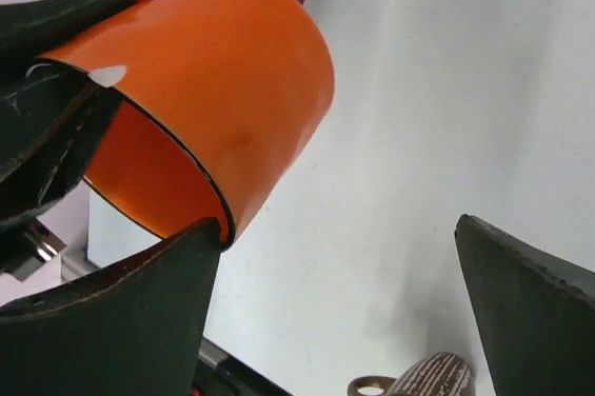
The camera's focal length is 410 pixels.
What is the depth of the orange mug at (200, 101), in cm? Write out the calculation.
Real span ≈ 8.0 cm
Edge pixels: (150, 0), (256, 212)
Apparent span = √((256 − 150)² + (212 − 0)²) = 237 px
Distance = focal length × real span ÷ apparent span = 410 × 8.0 ÷ 237 = 13.8 cm
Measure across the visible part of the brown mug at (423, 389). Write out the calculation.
Real span ≈ 9.6 cm
Edge pixels: (348, 389), (474, 389)
Apparent span = 474 − 348 = 126 px
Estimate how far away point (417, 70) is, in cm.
33.1
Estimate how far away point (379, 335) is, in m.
0.381
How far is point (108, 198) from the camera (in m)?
0.170
